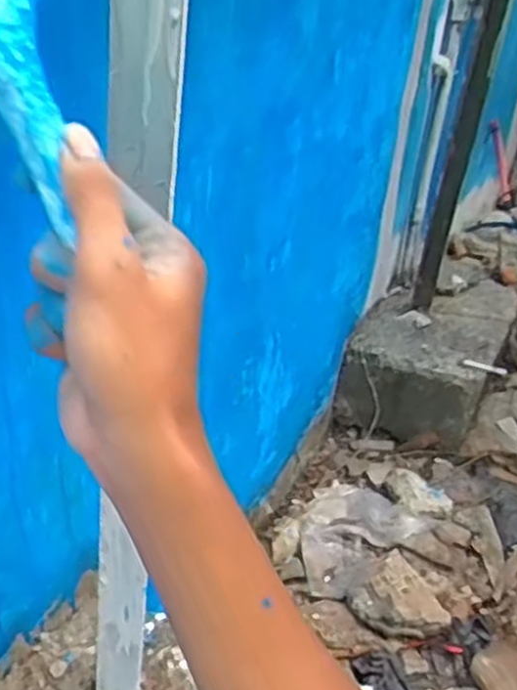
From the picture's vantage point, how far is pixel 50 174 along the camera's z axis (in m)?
0.304

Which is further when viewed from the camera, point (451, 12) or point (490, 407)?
point (490, 407)

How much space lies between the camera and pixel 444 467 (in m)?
1.433

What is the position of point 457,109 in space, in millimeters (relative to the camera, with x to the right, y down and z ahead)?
(350, -407, 1435)

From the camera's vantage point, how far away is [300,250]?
3.496 ft

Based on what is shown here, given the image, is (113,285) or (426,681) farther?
(426,681)

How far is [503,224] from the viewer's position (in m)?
2.360

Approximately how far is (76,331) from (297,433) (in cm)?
105.3

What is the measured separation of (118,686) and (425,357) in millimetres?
961

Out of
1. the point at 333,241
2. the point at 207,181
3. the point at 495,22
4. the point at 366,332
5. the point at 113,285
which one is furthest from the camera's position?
the point at 366,332

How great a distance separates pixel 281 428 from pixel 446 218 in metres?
0.532

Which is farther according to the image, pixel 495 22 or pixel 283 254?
pixel 495 22

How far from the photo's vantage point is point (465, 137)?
1.414 metres

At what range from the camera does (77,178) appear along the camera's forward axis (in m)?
0.296

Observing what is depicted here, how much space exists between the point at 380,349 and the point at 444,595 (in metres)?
0.488

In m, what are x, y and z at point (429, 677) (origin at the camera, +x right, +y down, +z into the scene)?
(0.240, 0.464, 1.035)

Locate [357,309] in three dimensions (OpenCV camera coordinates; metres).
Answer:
(0.185, -0.063, 1.477)

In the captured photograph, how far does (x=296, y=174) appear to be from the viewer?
97.5cm

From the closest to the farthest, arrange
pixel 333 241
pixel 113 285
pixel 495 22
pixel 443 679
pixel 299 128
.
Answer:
pixel 113 285, pixel 299 128, pixel 443 679, pixel 333 241, pixel 495 22

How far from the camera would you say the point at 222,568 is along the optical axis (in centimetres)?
30.8

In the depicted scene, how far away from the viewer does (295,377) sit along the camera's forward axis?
121.0 centimetres

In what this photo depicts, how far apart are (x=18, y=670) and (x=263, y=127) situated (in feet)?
1.923

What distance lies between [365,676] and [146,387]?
0.841 meters
